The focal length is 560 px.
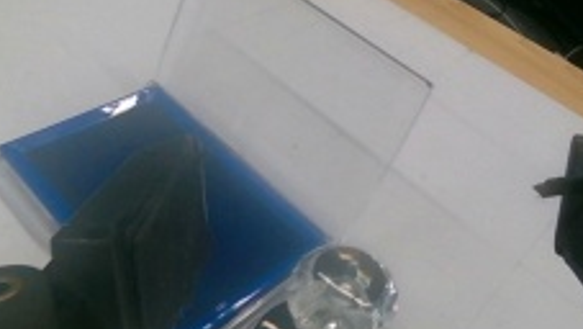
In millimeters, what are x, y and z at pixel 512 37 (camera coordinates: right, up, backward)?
(194, 112, -474)

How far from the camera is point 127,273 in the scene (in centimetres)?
7.0

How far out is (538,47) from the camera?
0.467m

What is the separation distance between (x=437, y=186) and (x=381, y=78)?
3.89 inches

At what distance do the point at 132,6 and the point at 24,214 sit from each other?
18.1 centimetres

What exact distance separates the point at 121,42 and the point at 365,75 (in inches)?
7.30

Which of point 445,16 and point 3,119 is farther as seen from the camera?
point 445,16

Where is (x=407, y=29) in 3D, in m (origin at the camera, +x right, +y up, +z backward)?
(0.088, 0.103, -0.418)

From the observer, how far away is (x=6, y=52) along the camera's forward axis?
0.333m

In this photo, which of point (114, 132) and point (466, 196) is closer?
point (114, 132)

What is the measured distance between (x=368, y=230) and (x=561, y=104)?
0.196 metres

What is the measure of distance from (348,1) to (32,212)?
28.1 cm

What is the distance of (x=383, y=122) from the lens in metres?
0.235

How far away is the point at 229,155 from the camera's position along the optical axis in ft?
0.910

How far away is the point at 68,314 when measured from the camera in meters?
0.069

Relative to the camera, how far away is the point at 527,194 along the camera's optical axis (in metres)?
0.310

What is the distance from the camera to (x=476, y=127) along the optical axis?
13.63 inches

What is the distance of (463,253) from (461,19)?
10.86 inches

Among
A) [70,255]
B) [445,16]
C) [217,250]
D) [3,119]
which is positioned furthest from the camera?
[445,16]

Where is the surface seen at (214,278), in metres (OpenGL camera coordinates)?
(-0.031, -0.046, -0.229)

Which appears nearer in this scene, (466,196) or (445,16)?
(466,196)

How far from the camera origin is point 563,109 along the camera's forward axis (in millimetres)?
374

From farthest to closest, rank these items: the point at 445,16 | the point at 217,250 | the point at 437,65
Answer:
the point at 445,16
the point at 437,65
the point at 217,250
